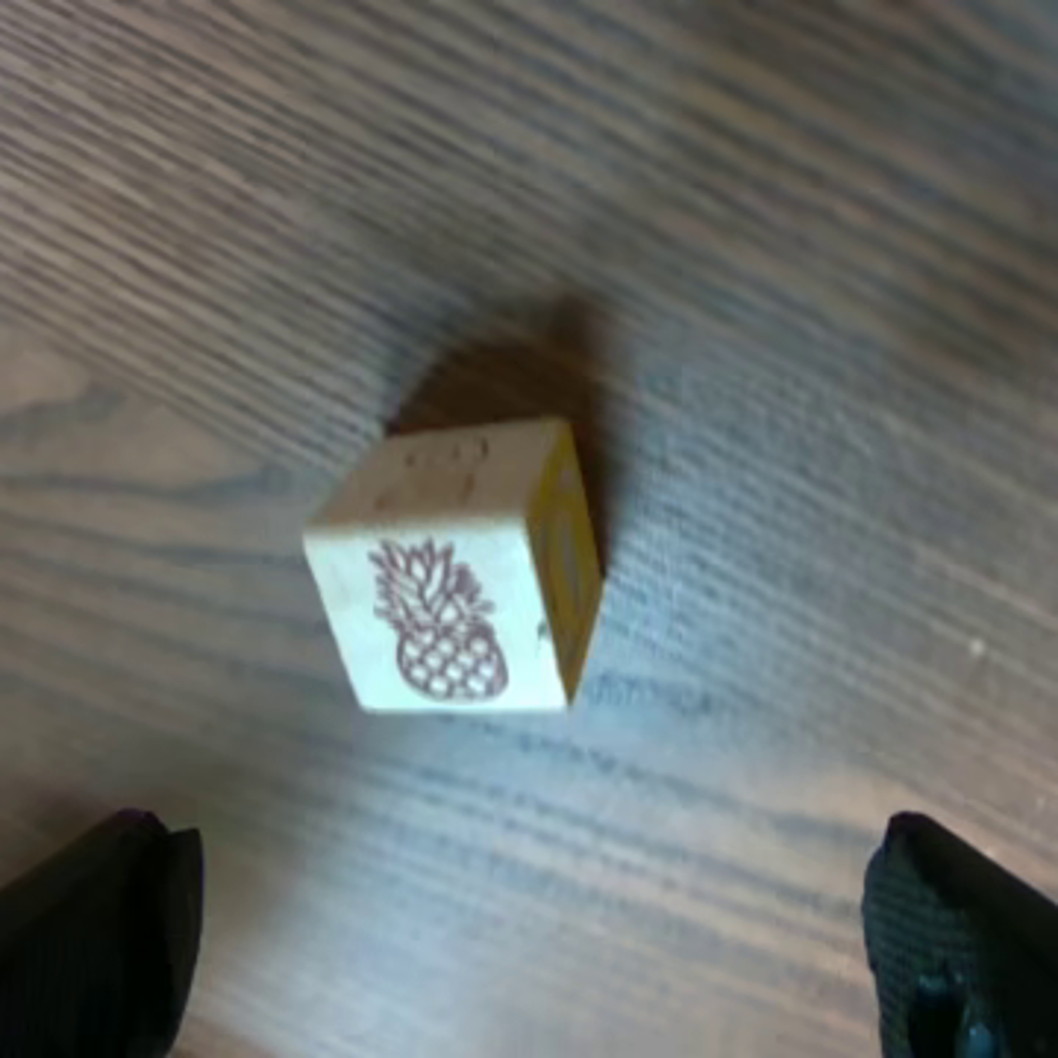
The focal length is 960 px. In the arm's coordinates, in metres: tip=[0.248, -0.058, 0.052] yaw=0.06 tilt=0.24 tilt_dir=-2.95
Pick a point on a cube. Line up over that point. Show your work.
Cube: at (451, 548)
Going straight down, the gripper lands at: (550, 683)
Offset right in the picture ≈ -0.012 m
Offset up in the picture ≈ 0.019 m
Picture right, in the arm's axes = (cos(yaw), sin(yaw)) = (cos(0.06), sin(0.06)) = (0.998, 0.060)
Picture up, in the arm's axes = (-sin(yaw), cos(yaw)) = (-0.060, 0.998)
Move = offset right * picture right + offset up * picture up = -0.012 * (0.998, 0.060) + 0.019 * (-0.060, 0.998) = (-0.013, 0.018) m
Target = tip + move = (0.248, -0.058) + (-0.013, 0.018) = (0.235, -0.040) m
Length of the move = sqrt((-0.013)^2 + 0.018^2) = 0.022 m
Lined up before the move (within 0.02 m)? 0.022 >= 0.02, so no
